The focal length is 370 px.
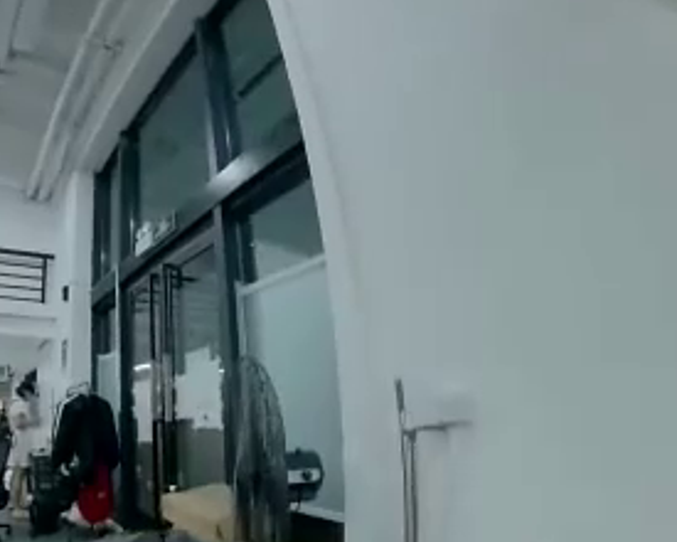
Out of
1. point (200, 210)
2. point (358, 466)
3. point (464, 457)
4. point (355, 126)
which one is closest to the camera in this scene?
point (464, 457)

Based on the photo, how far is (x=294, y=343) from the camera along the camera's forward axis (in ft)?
6.210

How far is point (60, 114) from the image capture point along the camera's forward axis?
11.374ft

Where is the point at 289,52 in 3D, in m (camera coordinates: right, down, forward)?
(-0.157, -1.009, 1.721)

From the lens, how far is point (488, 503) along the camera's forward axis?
0.927 m

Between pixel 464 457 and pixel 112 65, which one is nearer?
pixel 464 457

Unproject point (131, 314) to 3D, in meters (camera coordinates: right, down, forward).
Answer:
(-1.902, 0.356, 3.147)

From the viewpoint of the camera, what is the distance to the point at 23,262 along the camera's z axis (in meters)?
4.017

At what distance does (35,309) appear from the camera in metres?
3.930

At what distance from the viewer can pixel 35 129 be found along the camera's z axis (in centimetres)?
384.7

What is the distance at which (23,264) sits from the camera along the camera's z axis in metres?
4.002

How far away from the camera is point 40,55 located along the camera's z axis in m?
3.117

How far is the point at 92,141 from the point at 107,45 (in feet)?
4.057

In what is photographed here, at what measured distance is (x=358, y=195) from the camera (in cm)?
138.2

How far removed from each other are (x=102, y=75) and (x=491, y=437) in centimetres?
443.3

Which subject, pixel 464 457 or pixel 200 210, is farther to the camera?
pixel 200 210

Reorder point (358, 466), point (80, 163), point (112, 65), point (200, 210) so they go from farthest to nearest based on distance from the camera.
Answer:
1. point (80, 163)
2. point (112, 65)
3. point (200, 210)
4. point (358, 466)

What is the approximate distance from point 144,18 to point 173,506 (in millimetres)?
4065

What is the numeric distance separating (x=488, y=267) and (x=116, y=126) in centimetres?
423.9

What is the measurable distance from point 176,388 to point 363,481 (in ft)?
5.906

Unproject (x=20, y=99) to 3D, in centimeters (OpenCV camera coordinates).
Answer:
(-352.1, -238.7, 340.7)

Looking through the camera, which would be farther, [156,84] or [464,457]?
[156,84]

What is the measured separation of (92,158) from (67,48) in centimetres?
140.1
